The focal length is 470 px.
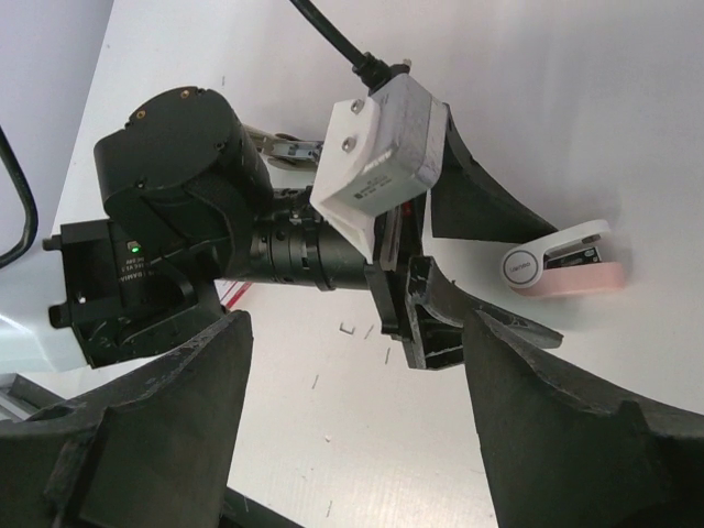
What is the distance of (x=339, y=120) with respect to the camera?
0.615ft

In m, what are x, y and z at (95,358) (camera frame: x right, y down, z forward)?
(-0.140, 0.051, 0.259)

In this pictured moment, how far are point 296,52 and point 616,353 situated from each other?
0.405 m

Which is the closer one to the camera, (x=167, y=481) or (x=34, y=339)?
(x=167, y=481)

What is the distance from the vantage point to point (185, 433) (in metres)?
0.092

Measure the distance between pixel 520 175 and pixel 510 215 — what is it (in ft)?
0.190

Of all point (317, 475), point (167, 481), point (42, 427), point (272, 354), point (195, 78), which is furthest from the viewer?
point (195, 78)

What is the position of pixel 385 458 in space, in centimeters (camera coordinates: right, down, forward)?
(2.4, 13.9, 33.8)

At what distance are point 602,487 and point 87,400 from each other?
8.2 centimetres

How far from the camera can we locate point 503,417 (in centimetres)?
10.6

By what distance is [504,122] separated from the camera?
337 millimetres

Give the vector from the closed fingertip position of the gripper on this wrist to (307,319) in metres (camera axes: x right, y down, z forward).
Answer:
(-0.039, 0.030, 0.255)

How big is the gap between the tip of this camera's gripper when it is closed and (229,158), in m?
0.095

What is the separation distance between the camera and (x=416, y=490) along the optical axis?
320mm

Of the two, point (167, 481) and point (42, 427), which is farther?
point (167, 481)

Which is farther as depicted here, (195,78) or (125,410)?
(195,78)

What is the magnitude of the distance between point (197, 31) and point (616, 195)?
1.798ft

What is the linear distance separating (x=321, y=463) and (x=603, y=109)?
323 millimetres

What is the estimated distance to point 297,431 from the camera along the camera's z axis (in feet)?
1.271

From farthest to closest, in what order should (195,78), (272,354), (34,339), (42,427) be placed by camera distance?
(195,78) > (272,354) > (34,339) > (42,427)

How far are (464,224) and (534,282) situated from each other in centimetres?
5.5

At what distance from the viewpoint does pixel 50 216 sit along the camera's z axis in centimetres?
78.1

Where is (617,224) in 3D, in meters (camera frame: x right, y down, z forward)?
(0.161, -0.024, 0.281)

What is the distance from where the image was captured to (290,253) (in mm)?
251

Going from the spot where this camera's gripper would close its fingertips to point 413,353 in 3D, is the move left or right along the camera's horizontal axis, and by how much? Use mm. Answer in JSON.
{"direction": "right", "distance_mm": 32}

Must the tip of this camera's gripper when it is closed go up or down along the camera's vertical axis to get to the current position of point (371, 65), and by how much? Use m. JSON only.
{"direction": "up", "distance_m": 0.095}

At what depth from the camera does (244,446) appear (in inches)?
16.45
